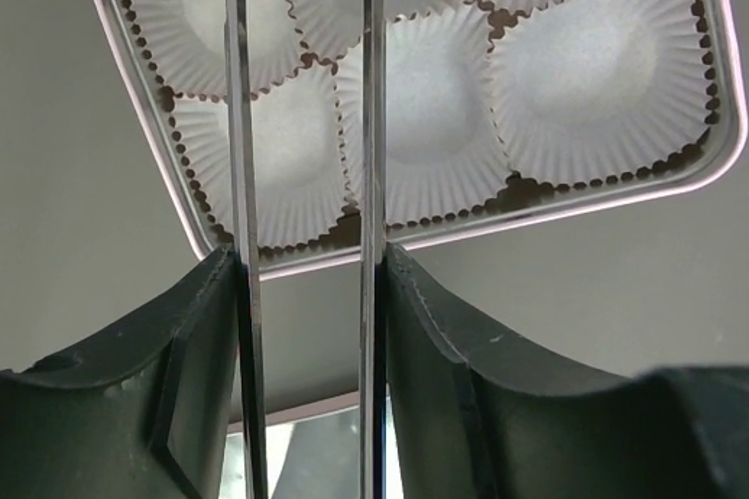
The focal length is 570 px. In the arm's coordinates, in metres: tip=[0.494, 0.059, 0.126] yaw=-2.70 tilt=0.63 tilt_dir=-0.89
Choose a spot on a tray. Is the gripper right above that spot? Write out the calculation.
Tray: pixel (528, 201)
Where the gripper would land: (343, 189)
Offset right in the image ≈ 0.066 m
Offset up in the image ≈ 0.001 m
Image right, in the arm's axes = (cos(yaw), sin(yaw)) = (cos(-2.70), sin(-2.70)) = (-0.904, -0.427)
Image up, in the arm's axes = (-sin(yaw), cos(yaw)) = (0.427, -0.904)
Move = offset right × image right + offset up × image up = 0.066 × (-0.904, -0.427) + 0.001 × (0.427, -0.904) = (-0.059, -0.029) m
Target = tip + move = (0.494, 0.059) + (-0.059, -0.029) = (0.435, 0.030) m
Length of the move = √((-0.059)² + (-0.029)²) = 0.066 m
Lined up (within 0.02 m)? 0.066 ≥ 0.02, so no
